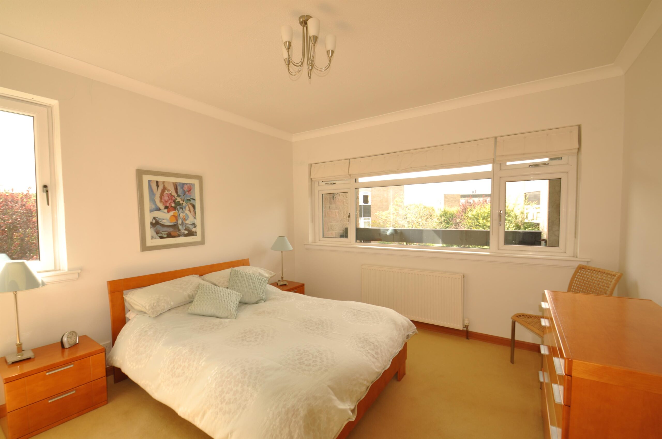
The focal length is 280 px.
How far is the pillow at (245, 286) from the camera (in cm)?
282.3
